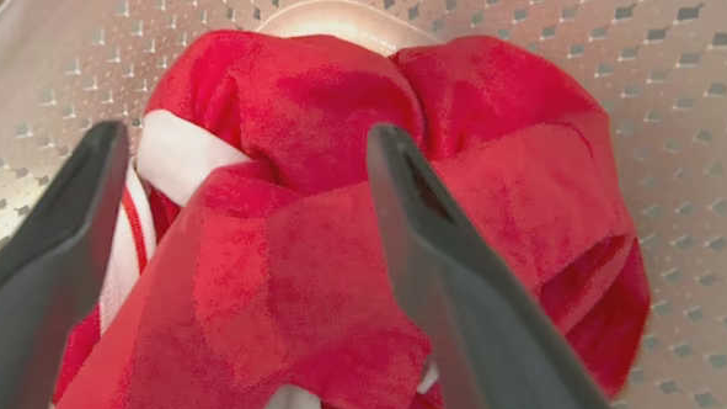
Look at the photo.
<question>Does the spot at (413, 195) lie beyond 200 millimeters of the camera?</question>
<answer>No.</answer>
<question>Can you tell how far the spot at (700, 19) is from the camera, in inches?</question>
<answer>8.1 inches.</answer>
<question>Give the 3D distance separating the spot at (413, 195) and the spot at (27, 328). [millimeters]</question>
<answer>56 millimeters.</answer>
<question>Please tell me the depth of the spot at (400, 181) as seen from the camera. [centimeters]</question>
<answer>9.7 centimeters.</answer>
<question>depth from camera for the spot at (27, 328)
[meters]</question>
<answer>0.067 meters.</answer>
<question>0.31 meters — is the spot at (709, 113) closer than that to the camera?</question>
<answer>Yes.</answer>
